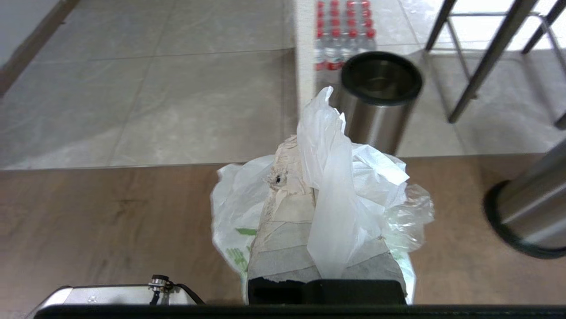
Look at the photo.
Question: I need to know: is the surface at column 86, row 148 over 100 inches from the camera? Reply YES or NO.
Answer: NO

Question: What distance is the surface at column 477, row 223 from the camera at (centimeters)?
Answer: 80.9 centimeters

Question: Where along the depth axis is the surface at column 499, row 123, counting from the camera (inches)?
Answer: 39.4 inches

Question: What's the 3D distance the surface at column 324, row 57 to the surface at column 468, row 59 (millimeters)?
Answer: 653 millimeters

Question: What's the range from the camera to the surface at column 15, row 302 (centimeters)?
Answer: 75.4 centimeters

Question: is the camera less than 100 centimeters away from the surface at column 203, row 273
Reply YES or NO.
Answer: YES

